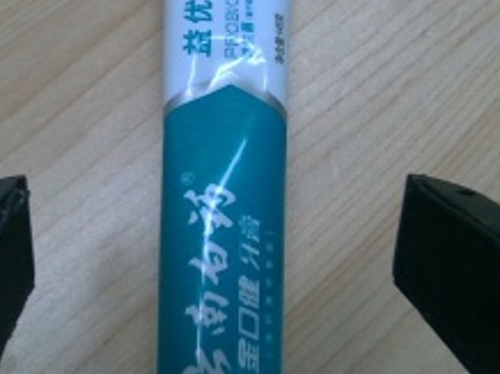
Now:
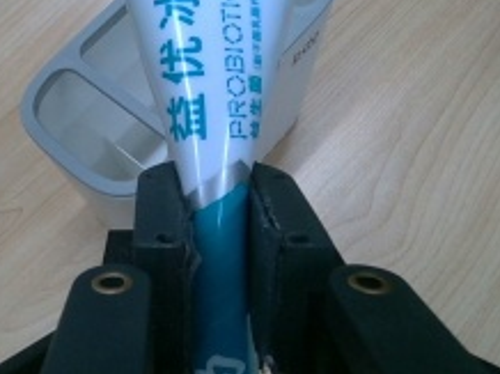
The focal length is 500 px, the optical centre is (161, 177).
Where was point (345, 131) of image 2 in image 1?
out of view
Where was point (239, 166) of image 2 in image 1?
moved
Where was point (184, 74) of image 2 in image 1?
moved
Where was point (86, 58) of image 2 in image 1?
out of view
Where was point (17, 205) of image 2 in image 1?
out of view
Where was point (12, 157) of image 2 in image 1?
out of view
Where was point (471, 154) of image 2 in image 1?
out of view
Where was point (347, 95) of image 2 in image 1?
out of view
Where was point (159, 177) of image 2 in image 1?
on the gripper
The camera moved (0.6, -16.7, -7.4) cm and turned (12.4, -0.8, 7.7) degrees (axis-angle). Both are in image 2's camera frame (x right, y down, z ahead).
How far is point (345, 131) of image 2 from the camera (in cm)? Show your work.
Same point in image 1: out of view, so can't triangulate
Estimated depth ≈ 30.9 cm
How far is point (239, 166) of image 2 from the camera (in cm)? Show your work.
Same point in image 1: it moved, so can't triangulate
Estimated depth ≈ 9.3 cm
